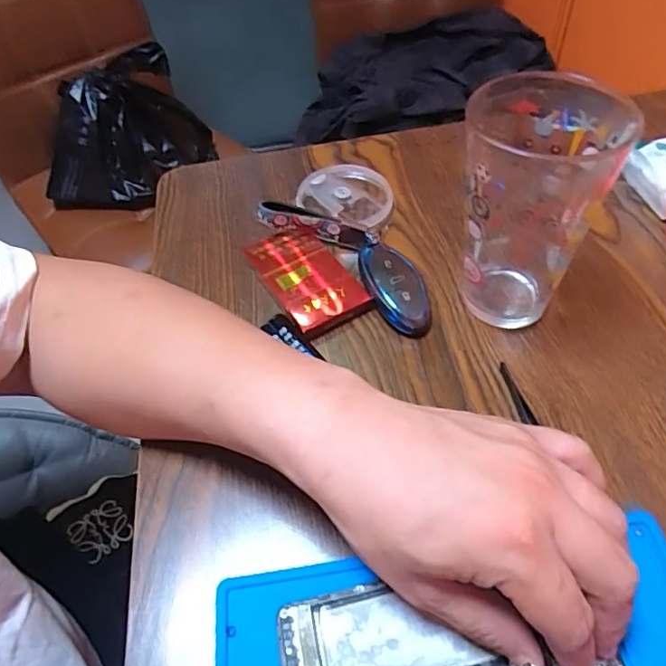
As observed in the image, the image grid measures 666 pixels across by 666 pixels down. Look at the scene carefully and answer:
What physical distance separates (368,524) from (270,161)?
39.1 cm

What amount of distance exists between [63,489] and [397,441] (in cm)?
48.3

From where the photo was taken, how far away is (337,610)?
26.7 centimetres

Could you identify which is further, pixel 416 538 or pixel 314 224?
pixel 314 224

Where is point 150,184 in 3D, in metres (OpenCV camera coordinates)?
(-0.327, -0.268, 0.954)

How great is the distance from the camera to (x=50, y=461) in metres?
0.58

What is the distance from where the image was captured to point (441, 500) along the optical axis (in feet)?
0.72

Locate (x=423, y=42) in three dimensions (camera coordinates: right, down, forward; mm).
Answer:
(188, -610, 1105)

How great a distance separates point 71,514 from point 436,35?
109.8cm

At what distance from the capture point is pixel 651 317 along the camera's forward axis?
36.5 cm

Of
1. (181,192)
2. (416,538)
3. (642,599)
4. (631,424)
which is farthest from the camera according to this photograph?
(181,192)

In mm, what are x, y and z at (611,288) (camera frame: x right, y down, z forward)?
(199, -32, 385)

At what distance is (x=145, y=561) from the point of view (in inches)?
11.59

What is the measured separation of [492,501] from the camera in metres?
0.21

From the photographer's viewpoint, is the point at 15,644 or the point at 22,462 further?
the point at 22,462

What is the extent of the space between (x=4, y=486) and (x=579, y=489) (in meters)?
0.56

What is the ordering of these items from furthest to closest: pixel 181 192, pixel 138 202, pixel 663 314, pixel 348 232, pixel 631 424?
1. pixel 138 202
2. pixel 181 192
3. pixel 348 232
4. pixel 663 314
5. pixel 631 424

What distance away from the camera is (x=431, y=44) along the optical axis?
1.12 m

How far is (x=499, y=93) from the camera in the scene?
1.003 ft

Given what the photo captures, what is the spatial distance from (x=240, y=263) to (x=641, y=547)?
318 millimetres

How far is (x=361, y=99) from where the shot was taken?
105.8 cm

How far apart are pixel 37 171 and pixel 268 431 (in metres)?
0.98

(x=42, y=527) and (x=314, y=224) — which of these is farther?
(x=42, y=527)
